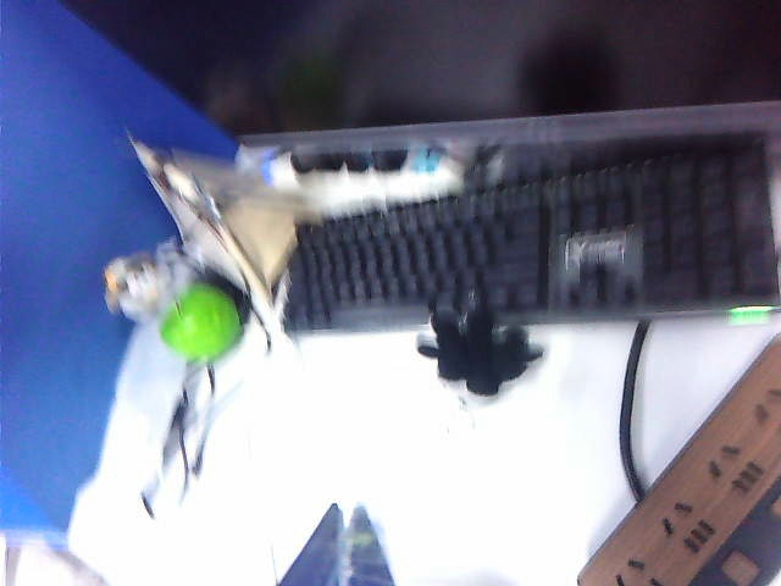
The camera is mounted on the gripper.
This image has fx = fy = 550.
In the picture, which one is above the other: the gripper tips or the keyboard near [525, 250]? the keyboard near [525, 250]
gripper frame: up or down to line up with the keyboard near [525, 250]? down
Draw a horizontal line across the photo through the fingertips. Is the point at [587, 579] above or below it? below
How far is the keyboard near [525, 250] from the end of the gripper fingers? about 35.7 centimetres
